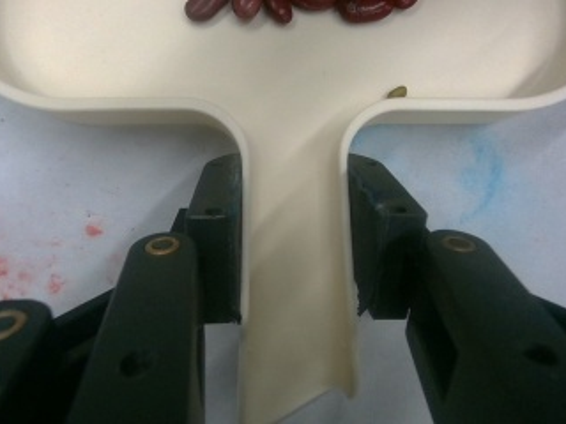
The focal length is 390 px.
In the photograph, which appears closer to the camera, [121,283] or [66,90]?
[121,283]

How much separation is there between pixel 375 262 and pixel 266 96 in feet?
0.19

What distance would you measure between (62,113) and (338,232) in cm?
7.5

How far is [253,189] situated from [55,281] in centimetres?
6.1

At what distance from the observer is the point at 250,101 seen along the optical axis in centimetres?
10.8

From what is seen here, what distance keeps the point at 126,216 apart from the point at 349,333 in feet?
0.22

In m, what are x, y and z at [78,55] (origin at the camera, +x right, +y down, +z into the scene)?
(-0.059, -0.045, 0.108)

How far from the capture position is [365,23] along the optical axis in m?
0.11

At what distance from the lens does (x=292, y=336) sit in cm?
9.7

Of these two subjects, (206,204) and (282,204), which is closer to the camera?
(206,204)

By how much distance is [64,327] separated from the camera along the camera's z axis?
0.204ft

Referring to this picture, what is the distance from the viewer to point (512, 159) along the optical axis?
0.381 feet

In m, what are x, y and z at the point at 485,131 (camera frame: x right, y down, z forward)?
(0.060, -0.024, 0.116)

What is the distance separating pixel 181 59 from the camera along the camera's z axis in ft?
0.36

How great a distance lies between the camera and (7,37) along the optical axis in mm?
104

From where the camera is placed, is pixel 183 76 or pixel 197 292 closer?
pixel 197 292

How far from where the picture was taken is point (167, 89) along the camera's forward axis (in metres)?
0.11
